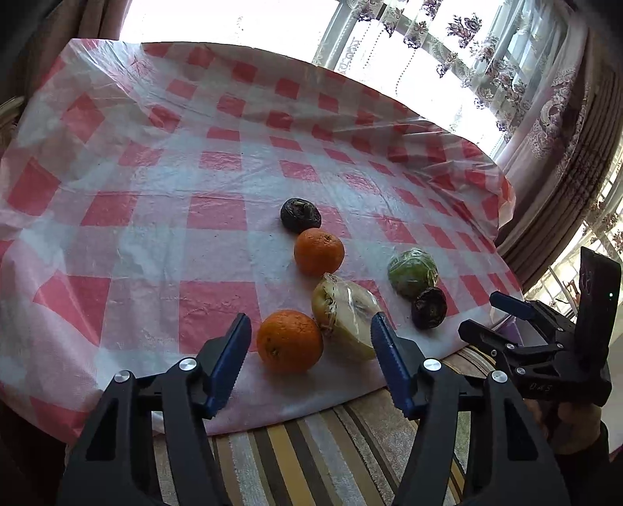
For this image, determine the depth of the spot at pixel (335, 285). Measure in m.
0.15 m
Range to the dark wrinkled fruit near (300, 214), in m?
0.22 m
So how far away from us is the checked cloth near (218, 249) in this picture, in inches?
7 in
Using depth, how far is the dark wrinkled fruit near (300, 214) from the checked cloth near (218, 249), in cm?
8 cm
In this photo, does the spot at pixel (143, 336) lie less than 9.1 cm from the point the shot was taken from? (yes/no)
no
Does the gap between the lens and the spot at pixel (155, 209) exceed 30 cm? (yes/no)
no
